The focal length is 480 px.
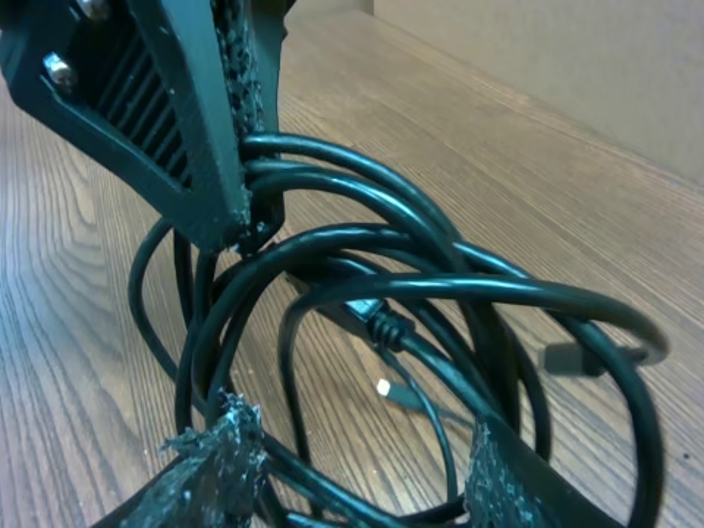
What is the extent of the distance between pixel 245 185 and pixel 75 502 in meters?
0.271

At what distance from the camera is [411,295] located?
0.306 ft

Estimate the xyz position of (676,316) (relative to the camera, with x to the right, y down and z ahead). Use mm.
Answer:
(243, 39, 345)

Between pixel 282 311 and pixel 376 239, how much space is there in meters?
0.286

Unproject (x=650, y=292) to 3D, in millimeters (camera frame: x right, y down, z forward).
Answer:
(235, 22, 363)

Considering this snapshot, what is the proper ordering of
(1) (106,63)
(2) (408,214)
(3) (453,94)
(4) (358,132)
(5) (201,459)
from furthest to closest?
1. (3) (453,94)
2. (4) (358,132)
3. (1) (106,63)
4. (2) (408,214)
5. (5) (201,459)

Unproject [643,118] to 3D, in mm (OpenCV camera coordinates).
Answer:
(310, -155, 490)

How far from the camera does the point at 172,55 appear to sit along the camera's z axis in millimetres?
102

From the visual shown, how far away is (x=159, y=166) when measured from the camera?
4.52 inches

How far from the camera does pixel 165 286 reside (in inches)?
16.04

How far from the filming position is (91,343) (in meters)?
0.368

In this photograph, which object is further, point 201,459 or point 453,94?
point 453,94

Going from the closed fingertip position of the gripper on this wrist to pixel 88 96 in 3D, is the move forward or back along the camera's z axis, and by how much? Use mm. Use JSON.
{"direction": "forward", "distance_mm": 28}

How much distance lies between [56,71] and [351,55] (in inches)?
27.99

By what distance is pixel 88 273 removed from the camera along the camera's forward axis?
1.401 feet

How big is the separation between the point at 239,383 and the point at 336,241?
0.843ft

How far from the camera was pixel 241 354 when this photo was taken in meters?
0.350

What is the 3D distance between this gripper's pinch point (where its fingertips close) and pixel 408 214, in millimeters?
45

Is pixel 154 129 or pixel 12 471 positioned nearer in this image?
pixel 154 129

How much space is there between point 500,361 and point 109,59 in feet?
0.385

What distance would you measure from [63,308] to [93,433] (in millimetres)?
131

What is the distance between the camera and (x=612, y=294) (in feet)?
1.195

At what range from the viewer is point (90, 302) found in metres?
0.399

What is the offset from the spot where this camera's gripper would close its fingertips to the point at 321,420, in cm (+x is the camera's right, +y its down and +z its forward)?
(-2.3, 6.6, 21.3)

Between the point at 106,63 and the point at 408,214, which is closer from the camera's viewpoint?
the point at 408,214

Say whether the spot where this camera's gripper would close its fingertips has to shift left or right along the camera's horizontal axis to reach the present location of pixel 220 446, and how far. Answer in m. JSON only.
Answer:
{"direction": "left", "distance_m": 0.024}

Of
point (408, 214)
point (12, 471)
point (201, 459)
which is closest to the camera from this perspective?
point (201, 459)
